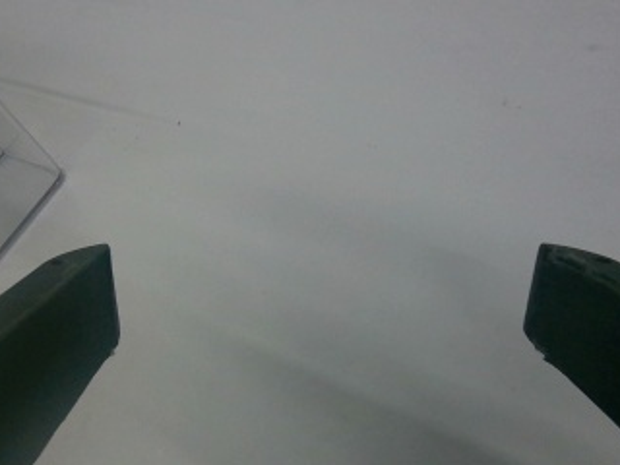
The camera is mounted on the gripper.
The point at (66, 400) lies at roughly 7.0 centimeters from the camera.
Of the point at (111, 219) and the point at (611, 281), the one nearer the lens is the point at (611, 281).
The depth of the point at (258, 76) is 20.8 centimeters.
